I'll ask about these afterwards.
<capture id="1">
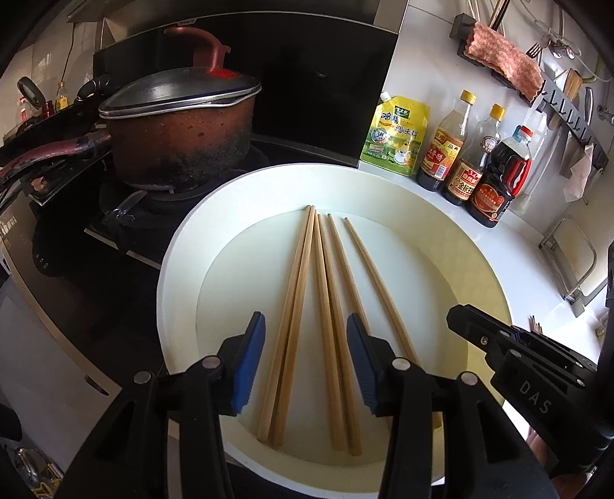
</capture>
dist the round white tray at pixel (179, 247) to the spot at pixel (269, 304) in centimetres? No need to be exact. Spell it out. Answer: Eight centimetres.
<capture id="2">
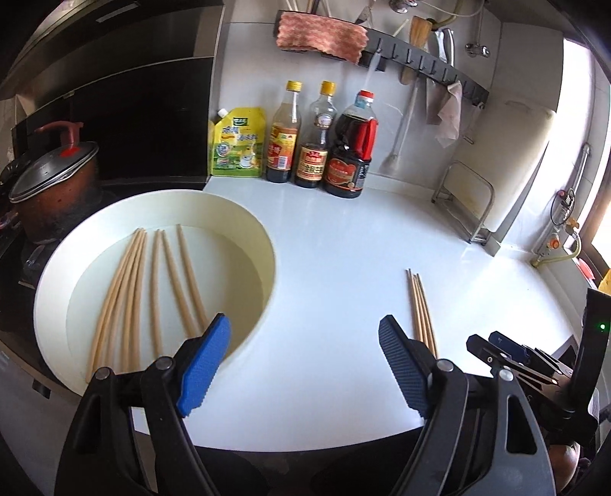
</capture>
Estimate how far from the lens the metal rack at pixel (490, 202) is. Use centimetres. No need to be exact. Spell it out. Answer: Forty-three centimetres.
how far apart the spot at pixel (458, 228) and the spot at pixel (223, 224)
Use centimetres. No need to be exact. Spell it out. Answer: Sixty-one centimetres.
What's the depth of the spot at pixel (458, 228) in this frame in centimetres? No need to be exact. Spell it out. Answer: Fifty-seven centimetres.
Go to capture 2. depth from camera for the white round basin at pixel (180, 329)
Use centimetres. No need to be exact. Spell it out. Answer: Twenty centimetres.
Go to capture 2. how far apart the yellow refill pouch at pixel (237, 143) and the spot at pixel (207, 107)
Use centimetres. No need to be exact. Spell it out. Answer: Thirteen centimetres.
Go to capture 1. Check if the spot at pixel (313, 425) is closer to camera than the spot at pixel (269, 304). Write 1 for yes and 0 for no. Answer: 1
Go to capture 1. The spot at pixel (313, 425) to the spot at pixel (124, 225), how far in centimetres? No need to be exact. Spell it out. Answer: Twenty-four centimetres.
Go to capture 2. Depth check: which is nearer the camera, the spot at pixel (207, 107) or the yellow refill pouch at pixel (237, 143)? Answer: The spot at pixel (207, 107).
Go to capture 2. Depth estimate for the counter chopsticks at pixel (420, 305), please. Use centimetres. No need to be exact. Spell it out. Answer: Thirty-two centimetres.
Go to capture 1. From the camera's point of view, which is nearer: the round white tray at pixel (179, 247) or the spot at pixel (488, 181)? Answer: The round white tray at pixel (179, 247).
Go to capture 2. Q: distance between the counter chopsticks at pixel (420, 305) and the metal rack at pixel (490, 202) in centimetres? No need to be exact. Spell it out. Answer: Thirty-seven centimetres.
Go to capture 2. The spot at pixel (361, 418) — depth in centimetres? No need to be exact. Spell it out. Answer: Nineteen centimetres.
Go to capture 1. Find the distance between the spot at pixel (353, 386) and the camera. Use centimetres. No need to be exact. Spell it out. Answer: Fifteen centimetres.
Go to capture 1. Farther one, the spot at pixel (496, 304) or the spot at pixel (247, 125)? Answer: The spot at pixel (247, 125).
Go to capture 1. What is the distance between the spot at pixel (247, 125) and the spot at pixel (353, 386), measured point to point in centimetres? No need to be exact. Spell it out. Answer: Twenty-seven centimetres.
